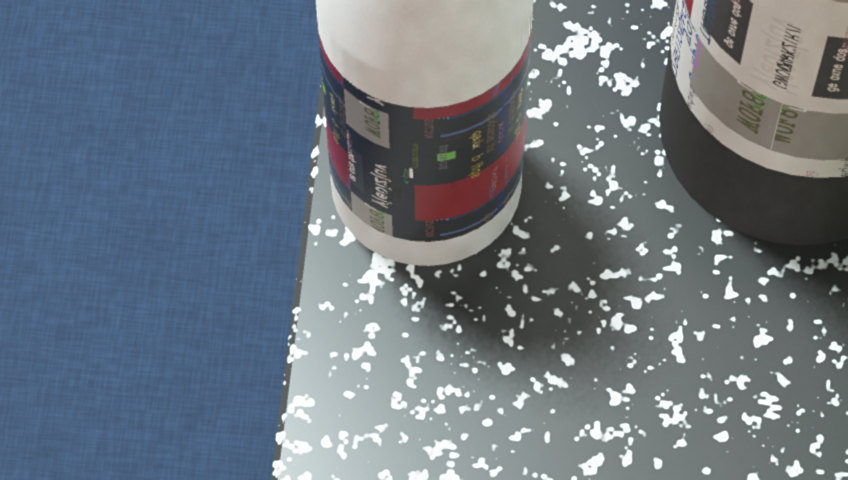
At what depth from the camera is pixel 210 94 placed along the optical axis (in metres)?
1.654

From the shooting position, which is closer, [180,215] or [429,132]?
[429,132]

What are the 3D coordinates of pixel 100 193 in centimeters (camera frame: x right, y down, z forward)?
(-20.8, -3.0, 162.3)

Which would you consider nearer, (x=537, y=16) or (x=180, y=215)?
(x=537, y=16)

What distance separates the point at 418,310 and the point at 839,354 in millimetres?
114

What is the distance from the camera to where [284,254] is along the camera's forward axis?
5.258 ft

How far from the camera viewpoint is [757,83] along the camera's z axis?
62.2 centimetres

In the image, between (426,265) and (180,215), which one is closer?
(426,265)

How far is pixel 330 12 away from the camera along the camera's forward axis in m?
0.599

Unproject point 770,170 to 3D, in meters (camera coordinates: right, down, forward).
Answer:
(0.090, -0.018, 0.655)

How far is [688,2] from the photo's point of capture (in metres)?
0.633

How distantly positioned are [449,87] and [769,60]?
0.258ft

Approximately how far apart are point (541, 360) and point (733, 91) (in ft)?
0.306

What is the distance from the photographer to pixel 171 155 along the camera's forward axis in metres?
1.635

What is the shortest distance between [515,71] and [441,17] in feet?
0.125

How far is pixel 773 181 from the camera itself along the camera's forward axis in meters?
0.660

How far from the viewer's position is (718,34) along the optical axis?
62.0 cm

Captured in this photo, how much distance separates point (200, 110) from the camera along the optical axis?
1649mm

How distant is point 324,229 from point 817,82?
0.152 m

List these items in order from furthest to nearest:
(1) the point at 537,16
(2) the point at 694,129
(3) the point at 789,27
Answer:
(1) the point at 537,16
(2) the point at 694,129
(3) the point at 789,27

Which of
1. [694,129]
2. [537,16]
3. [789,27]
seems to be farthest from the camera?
[537,16]

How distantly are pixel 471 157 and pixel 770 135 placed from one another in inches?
3.00

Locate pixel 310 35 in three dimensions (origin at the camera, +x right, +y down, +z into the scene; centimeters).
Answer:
(-7.5, -13.6, 167.4)
